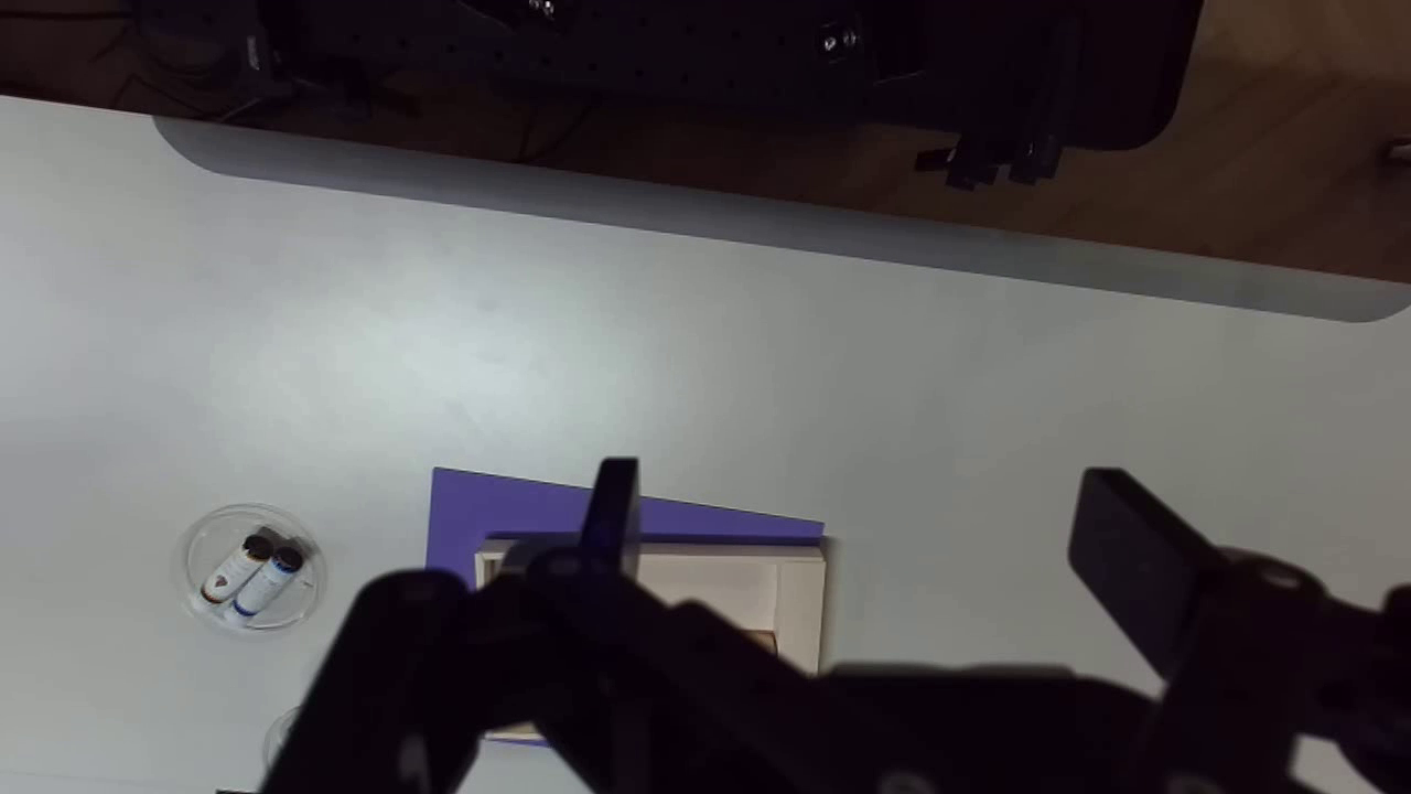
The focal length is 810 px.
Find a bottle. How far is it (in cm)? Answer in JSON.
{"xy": [247, 558], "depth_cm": 65.5}
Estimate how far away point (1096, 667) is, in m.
0.73
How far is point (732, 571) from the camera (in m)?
0.69
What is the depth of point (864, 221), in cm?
63.3
